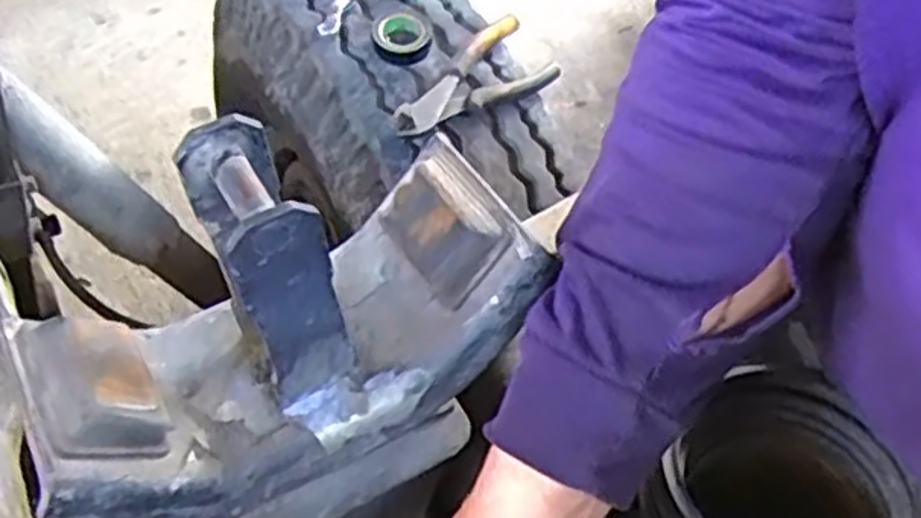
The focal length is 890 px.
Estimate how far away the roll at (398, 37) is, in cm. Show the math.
Opposite edges: (372, 37), (432, 37)
Actual span: about 5.2 cm
Span in pixels = 432 - 372 = 60 px
Distance from the camera = focal length * actual span / span in pixels = 890 * 5.2 / 60 = 77.1 cm
